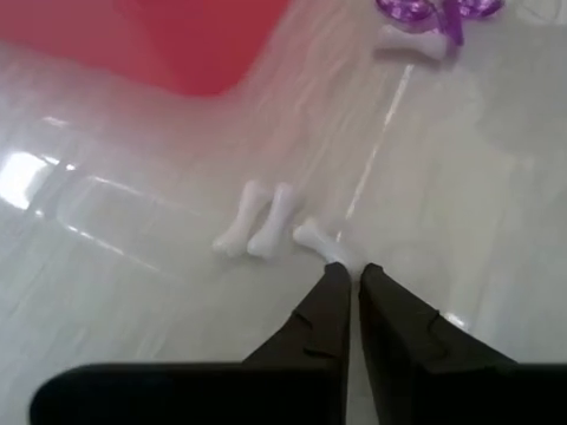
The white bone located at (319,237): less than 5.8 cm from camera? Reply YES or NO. NO
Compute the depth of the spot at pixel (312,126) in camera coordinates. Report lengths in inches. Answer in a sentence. The range from the camera to the spot at pixel (312,126) is 5.2 in.
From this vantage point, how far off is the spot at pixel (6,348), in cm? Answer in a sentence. From where the picture was taken, the spot at pixel (6,348) is about 12.3 cm away.
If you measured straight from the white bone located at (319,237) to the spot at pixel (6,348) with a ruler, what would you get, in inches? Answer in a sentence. Between the white bone located at (319,237) and the spot at pixel (6,348), the distance is 4.0 in.
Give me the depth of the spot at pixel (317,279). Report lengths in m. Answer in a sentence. The distance from the camera to the spot at pixel (317,279) is 0.113 m.
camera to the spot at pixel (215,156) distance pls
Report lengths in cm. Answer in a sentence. The range from the camera to the spot at pixel (215,156) is 13.4 cm.
